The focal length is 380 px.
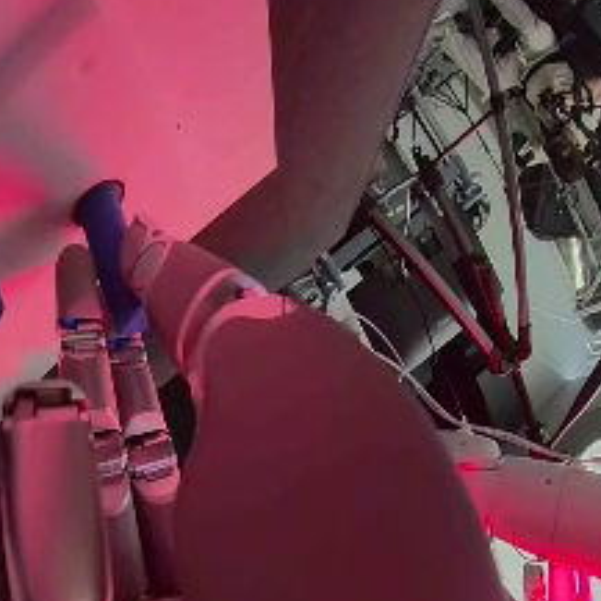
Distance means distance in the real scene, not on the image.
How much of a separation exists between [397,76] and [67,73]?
9.44 inches

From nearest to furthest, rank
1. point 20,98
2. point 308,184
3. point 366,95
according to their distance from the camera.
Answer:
1. point 20,98
2. point 366,95
3. point 308,184

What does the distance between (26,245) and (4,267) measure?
0.012 m

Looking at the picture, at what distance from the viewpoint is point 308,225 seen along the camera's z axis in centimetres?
45.1

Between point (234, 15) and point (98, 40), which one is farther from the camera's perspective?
point (234, 15)

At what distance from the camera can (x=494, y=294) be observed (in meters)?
0.670

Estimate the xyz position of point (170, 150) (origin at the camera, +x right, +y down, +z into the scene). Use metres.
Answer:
(-0.053, -0.053, 0.150)

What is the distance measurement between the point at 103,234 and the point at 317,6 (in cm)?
11.8

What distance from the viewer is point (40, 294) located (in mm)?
143

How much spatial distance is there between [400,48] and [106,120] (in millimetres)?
199

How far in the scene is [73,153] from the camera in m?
0.103

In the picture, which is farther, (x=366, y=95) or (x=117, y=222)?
(x=366, y=95)

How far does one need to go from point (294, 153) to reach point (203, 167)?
3.67 inches

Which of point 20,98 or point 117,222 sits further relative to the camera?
point 117,222

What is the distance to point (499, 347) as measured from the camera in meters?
0.674

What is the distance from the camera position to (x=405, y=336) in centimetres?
155.2

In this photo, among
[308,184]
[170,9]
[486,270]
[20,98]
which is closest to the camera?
[20,98]

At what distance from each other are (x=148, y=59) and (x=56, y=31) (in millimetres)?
35

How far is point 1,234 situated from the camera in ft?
0.321

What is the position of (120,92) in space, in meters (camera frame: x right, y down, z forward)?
(-0.054, -0.055, 0.105)

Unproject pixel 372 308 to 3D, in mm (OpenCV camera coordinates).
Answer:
(306, 24, 1595)

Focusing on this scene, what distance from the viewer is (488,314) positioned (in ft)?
2.246

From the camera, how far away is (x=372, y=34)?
197 millimetres
